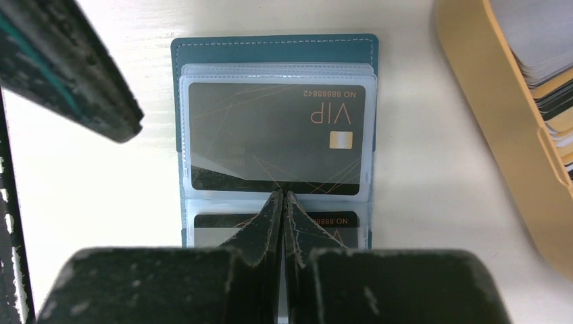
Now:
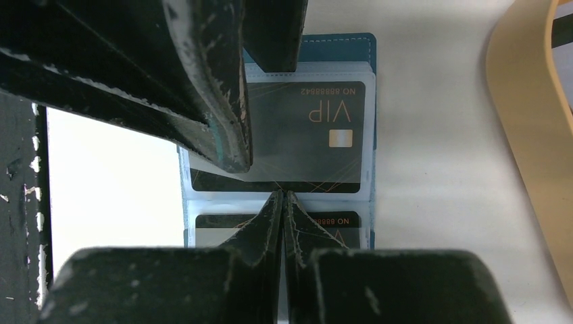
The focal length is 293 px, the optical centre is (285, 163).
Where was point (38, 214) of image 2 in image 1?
[7, 215]
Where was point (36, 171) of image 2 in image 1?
[0, 171]
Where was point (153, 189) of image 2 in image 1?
[122, 178]
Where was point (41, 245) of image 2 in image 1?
[13, 247]
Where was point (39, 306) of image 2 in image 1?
[18, 309]
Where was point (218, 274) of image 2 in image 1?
on the gripper
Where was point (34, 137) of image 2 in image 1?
out of view
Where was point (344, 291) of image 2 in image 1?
on the gripper
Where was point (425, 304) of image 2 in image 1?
on the gripper
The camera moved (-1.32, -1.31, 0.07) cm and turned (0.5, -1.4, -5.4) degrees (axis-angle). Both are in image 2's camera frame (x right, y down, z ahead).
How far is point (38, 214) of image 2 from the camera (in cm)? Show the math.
In image 1: (7, 215)
Lens distortion: small
With the camera's turn undone = (7, 215) rotated by (-0.5, 1.4, 5.4) degrees = (16, 191)
Disparity in y = 191 − 214 = -23 px
Pixels from centre = 191 − 163 = 28 px
Depth = (focal length × move down − pixels from centre × move ahead) ÷ disparity = (293 × (-1.31) − 28 × 0.07) ÷ (-23) = (-383.83 − 1.96) ÷ (-23) = -385.79 ÷ (-23) = 16.8 cm
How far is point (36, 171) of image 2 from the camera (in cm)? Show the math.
In image 1: (0, 171)
Lens distortion: small
With the camera's turn undone = (0, 171) rotated by (-0.5, 1.4, 5.4) degrees = (14, 147)
Disparity in y = 147 − 171 = -24 px
Pixels from centre = 147 − 163 = -16 px
Depth = (focal length × move down − pixels from centre × move ahead) ÷ disparity = (293 × (-1.31) − (-16) × 0.07) ÷ (-24) = (-383.83 − (-1.12)) ÷ (-24) = -382.71 ÷ (-24) = 15.9 cm
